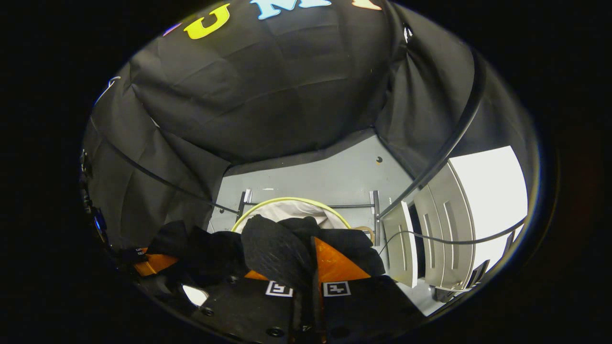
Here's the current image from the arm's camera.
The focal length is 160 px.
distance camera the laundry hamper at column 292, row 201
Options: 1026 mm | 400 mm | 641 mm | 1644 mm
400 mm
Give the depth of the spot at column 217, row 92 relative to the camera.
Options: 547 mm | 178 mm | 960 mm | 312 mm
547 mm
Is the spot at column 225, row 138 further back in the scene than the spot at column 243, row 157?
Options: Yes | No
No
The spot at column 293, row 178 or the spot at column 423, row 234: which one is nearer the camera?
Options: the spot at column 293, row 178 | the spot at column 423, row 234
the spot at column 423, row 234
What's the 3D distance the laundry hamper at column 292, row 201 to the spot at column 293, row 178?
Options: 269 mm | 530 mm | 1042 mm | 2049 mm
530 mm
How much distance separates the camera from the spot at column 280, row 192?
Options: 420 mm | 1902 mm | 894 mm
894 mm
